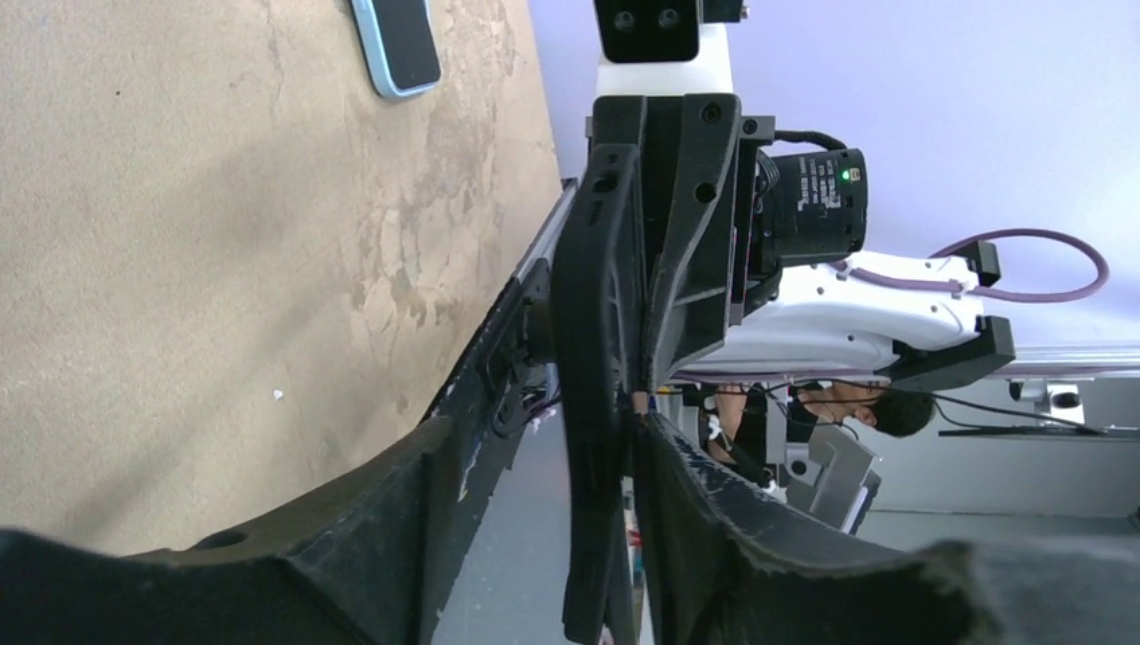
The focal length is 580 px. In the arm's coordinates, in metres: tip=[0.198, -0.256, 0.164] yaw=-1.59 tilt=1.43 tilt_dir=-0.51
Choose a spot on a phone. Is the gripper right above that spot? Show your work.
Phone: pixel (405, 63)
Going straight down, the gripper lands at: (94, 431)
Gap right in the image ≈ 0.128 m
Gap up in the image ≈ 0.233 m
Image right, in the arm's axes = (cos(yaw), sin(yaw)) = (cos(-1.59), sin(-1.59)) = (-0.019, -1.000)
Image up, in the arm's axes = (-sin(yaw), cos(yaw)) = (1.000, -0.019)
Move = gap right · image right + gap up · image up = 0.128 · (-0.019, -1.000) + 0.233 · (1.000, -0.019) = (0.231, -0.132) m
Goal = tip + move = (0.198, -0.256) + (0.231, -0.132) = (0.429, -0.388) m
Distance to move = √(0.231² + (-0.132)²) = 0.266 m
Lined up (within 0.02 m)? 0.266 ≥ 0.02, so no
